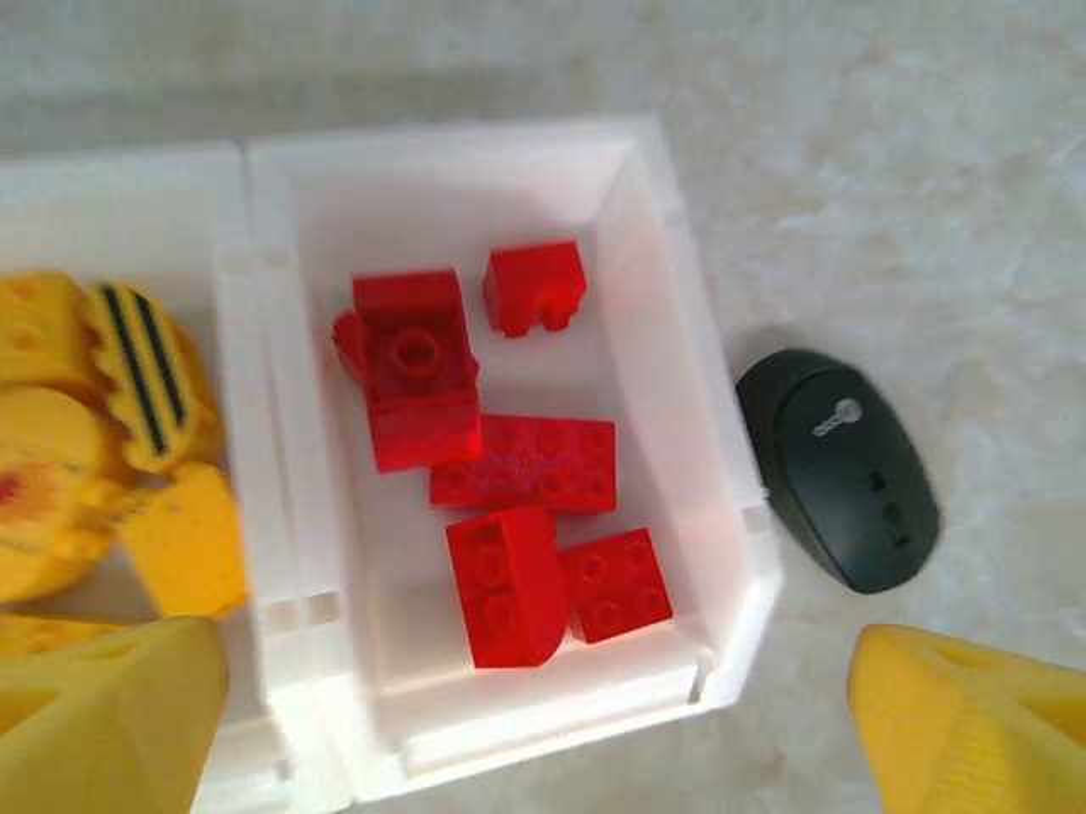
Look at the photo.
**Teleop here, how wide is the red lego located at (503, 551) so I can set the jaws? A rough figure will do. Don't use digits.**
Three centimetres.

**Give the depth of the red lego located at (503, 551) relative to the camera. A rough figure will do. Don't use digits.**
Twenty-one centimetres.

